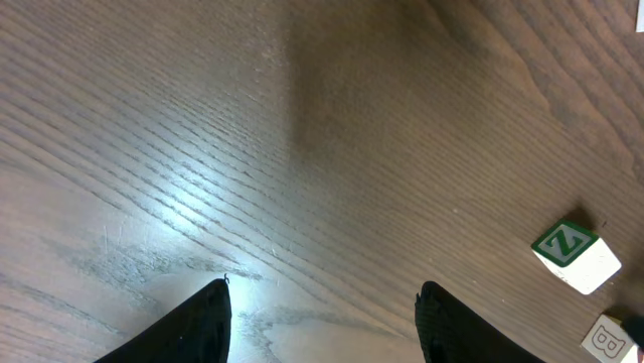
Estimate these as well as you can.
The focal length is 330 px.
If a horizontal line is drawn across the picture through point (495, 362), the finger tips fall above it.
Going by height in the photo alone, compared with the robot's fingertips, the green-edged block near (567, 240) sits higher.
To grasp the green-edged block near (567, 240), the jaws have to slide right.
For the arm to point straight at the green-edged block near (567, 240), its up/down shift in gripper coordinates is 6 cm down.
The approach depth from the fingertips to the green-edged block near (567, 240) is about 10 cm.
